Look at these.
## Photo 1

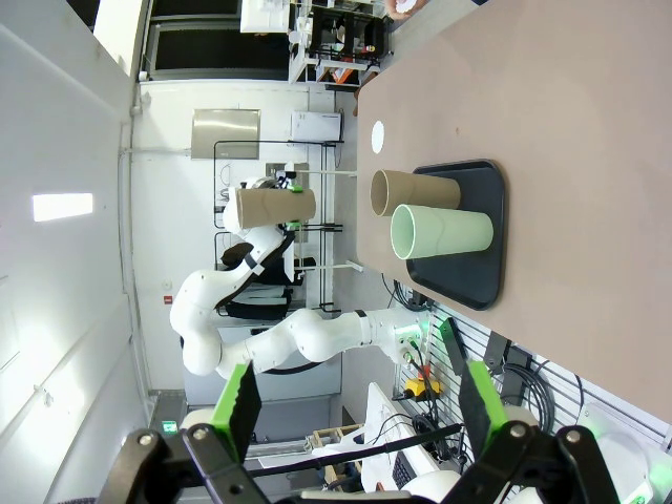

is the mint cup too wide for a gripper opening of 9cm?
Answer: no
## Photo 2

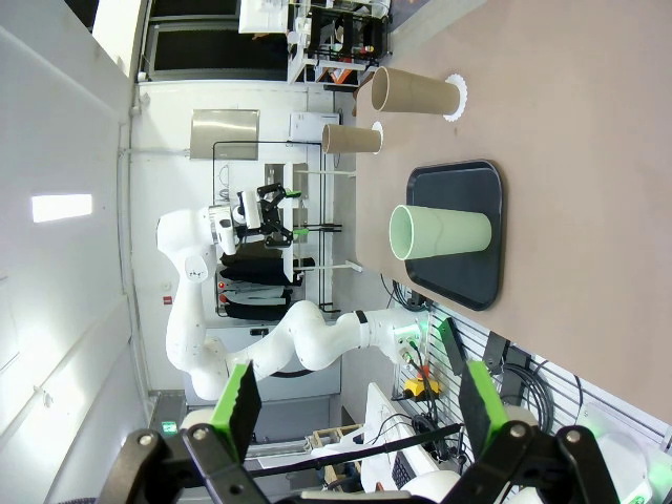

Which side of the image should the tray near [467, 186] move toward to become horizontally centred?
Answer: left
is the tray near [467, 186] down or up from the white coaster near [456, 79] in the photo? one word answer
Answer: down
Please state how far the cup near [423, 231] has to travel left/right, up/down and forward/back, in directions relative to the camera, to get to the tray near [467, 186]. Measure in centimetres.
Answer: right 11.3cm, up 9.4cm and forward 10.9cm
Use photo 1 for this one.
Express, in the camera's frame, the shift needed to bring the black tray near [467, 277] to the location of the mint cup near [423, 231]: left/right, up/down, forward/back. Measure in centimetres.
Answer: left 11.8cm, up 7.6cm and back 13.1cm
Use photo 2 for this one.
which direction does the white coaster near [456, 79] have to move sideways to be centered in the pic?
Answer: left
